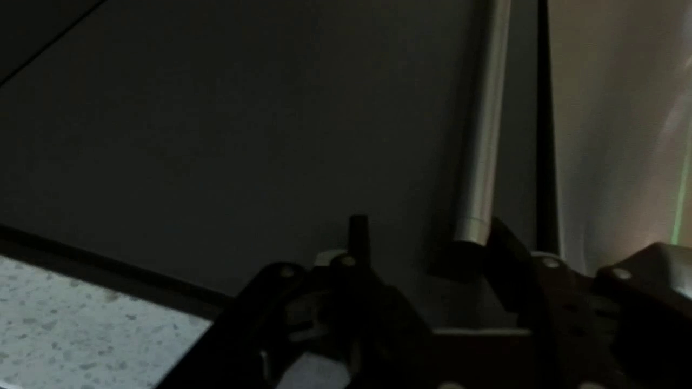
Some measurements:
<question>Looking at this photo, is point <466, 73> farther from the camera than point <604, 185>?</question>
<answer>yes</answer>
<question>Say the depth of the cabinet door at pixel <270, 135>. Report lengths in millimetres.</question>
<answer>Its depth is about 199 mm.</answer>
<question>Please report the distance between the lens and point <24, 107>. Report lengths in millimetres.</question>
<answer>196 mm.</answer>
